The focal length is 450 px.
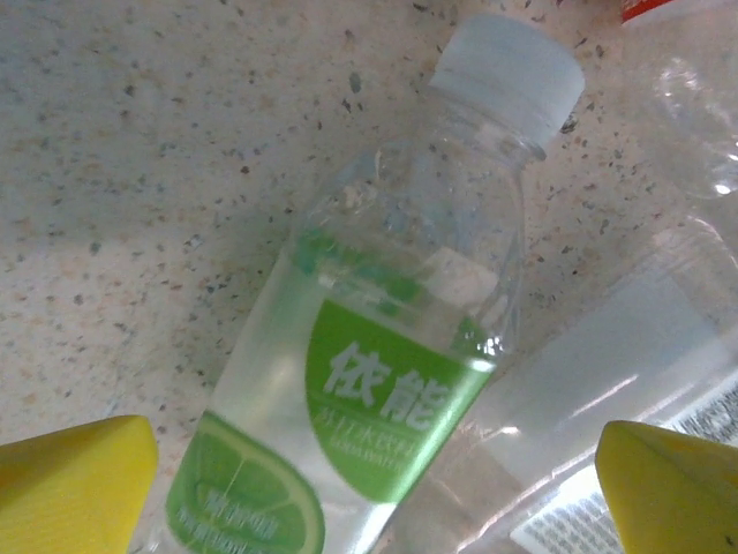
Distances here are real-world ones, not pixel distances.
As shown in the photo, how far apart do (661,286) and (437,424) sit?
10.2 centimetres

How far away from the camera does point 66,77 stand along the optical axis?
125 millimetres

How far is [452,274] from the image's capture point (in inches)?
3.66

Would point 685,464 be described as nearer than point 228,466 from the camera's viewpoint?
Yes

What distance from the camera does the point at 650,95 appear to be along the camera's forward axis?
0.433 feet

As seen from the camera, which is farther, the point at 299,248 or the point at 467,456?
the point at 467,456

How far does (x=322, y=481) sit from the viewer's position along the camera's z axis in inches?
3.91

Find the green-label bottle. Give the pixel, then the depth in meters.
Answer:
[379,392], 0.093 meters

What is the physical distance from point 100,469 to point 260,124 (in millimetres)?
96

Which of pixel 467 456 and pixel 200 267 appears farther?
pixel 467 456

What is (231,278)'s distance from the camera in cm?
14.4

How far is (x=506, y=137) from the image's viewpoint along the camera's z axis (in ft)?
0.32

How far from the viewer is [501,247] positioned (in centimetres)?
14.3

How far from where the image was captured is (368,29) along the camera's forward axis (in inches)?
4.90

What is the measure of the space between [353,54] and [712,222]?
0.12 metres

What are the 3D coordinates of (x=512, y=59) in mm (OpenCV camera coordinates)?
(29, -44, 90)

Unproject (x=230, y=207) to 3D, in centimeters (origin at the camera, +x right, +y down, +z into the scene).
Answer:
(-4.2, -2.1, 13.7)

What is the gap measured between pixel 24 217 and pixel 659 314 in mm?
208
